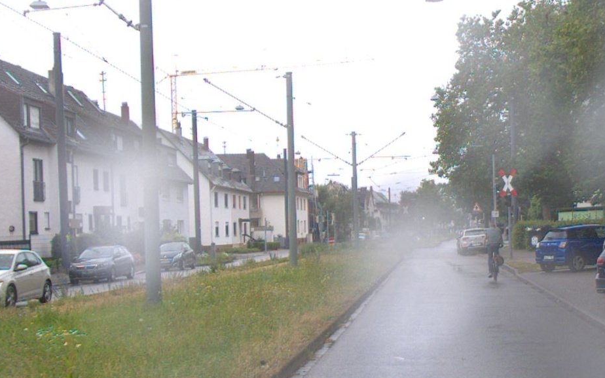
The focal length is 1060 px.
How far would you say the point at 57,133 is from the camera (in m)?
61.7

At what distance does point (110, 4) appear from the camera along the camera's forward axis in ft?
66.5

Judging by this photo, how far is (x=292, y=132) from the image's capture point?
38.4 meters

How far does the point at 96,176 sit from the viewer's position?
69533 millimetres

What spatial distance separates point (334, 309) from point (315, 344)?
15.8 feet

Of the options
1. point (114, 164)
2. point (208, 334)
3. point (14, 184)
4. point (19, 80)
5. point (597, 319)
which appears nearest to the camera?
point (208, 334)

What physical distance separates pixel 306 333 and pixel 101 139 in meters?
60.6

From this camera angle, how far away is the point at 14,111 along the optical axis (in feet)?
191

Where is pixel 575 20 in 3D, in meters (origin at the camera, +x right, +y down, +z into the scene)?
(8.61, -5.07, 32.88)

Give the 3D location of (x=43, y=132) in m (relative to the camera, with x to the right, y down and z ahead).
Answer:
(-14.44, -2.98, 61.02)

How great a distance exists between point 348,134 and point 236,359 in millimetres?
51562

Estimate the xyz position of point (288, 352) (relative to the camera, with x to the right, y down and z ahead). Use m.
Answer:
(-0.17, 1.87, 12.73)

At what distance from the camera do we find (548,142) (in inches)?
2603

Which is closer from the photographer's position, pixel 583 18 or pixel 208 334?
pixel 208 334

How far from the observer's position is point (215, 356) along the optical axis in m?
10.9

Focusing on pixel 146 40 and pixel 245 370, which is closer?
pixel 245 370

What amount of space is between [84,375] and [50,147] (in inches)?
2072

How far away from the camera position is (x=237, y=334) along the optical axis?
44.1 ft

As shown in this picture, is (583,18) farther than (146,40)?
Yes

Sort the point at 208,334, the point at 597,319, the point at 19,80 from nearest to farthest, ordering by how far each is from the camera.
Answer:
1. the point at 208,334
2. the point at 597,319
3. the point at 19,80

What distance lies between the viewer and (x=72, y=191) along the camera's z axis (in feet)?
206

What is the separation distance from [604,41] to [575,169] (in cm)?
3038

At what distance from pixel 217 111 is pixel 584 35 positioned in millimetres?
14837
